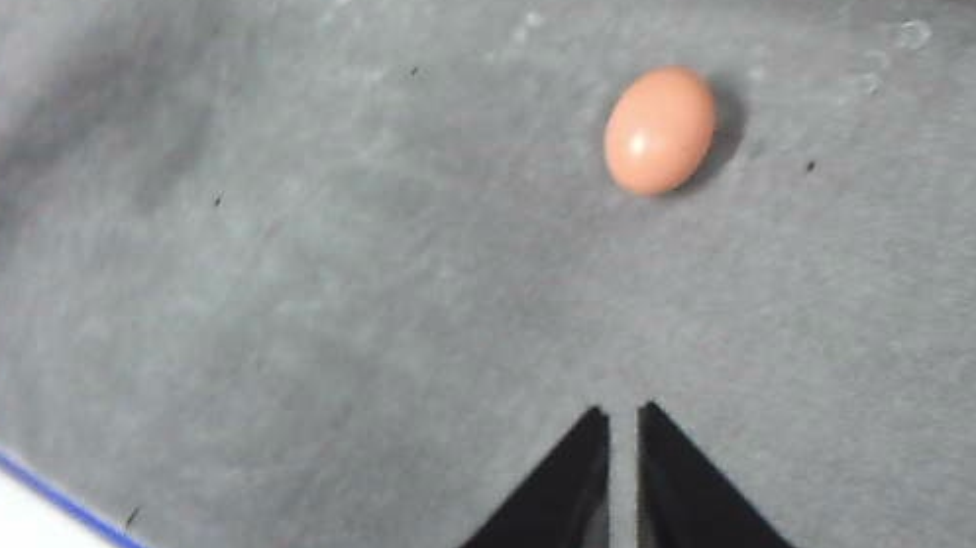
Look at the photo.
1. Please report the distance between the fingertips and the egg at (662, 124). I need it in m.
approx 0.247 m
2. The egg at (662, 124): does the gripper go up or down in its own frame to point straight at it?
down
